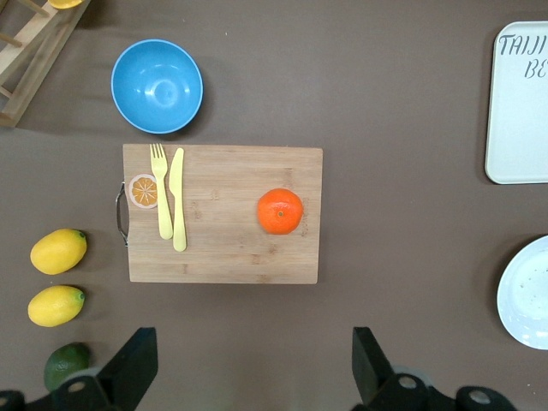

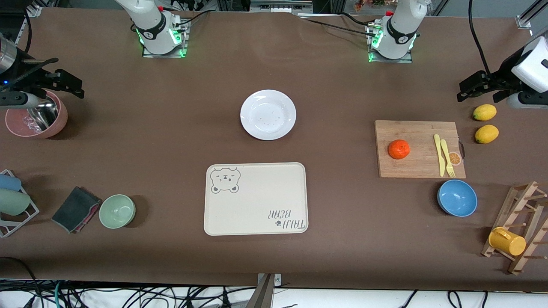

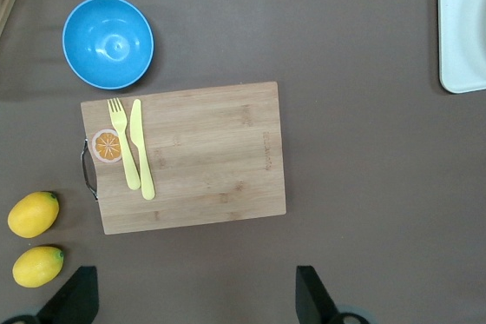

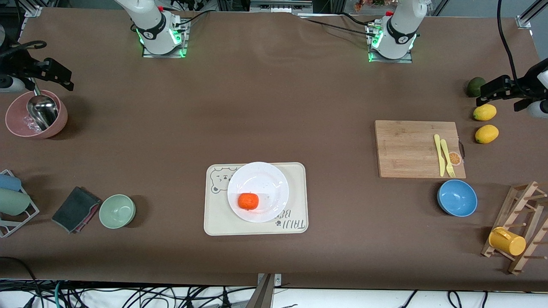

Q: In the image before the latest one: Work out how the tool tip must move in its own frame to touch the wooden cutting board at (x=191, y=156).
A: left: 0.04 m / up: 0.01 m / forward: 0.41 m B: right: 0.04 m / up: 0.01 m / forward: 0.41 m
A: A
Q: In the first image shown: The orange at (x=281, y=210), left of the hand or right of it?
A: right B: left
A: A
